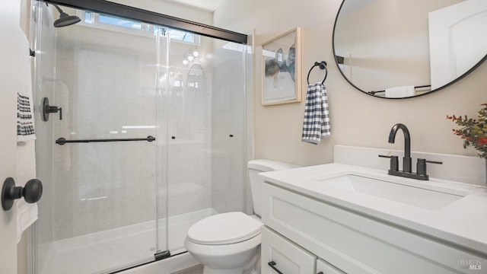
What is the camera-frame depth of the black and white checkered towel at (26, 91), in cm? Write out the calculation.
Edge pixels: (22, 30), (22, 142)
Actual span across the view ≈ 37.8 cm
Apparent span = 142 − 30 = 112 px
Focal length ≈ 220 px
Distance from the camera = focal length × actual span / apparent span = 220 × 37.8 / 112 = 74.2 cm
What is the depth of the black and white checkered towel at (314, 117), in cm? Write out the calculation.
Edge pixels: (321, 82), (314, 144)
Actual span across the view ≈ 37.9 cm
Apparent span = √((321 − 314)² + (144 − 82)²) = 62 px
Distance from the camera = focal length × actual span / apparent span = 220 × 37.9 / 62 = 134.5 cm
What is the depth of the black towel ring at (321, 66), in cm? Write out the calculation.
Edge pixels: (322, 60), (322, 83)
Actual span across the view ≈ 14.7 cm
Apparent span = 83 − 60 = 23 px
Distance from the camera = focal length × actual span / apparent span = 220 × 14.7 / 23 = 140.6 cm
